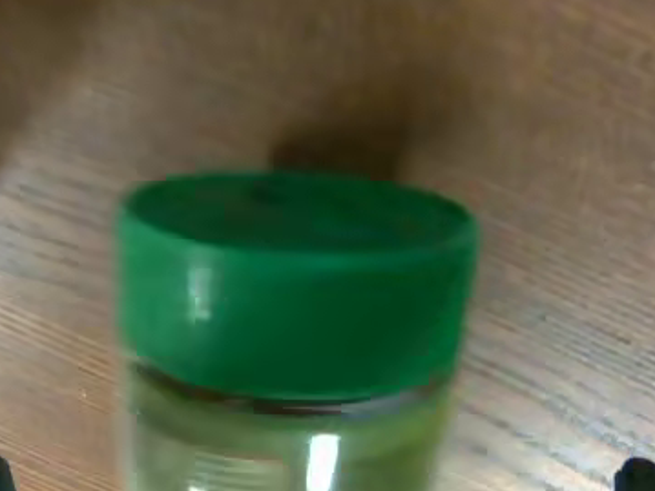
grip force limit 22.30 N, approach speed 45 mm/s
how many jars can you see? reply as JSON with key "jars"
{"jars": 1}
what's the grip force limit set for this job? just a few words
22.30 N
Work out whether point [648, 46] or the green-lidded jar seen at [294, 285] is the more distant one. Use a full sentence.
Ranking point [648, 46] and the green-lidded jar seen at [294, 285] by depth, the farther comes out as point [648, 46].
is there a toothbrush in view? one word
No
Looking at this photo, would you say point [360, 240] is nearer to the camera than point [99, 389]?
Yep
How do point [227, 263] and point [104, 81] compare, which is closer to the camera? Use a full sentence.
Between point [227, 263] and point [104, 81], the one more in the foreground is point [227, 263].
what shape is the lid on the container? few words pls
round, like a short cylinder
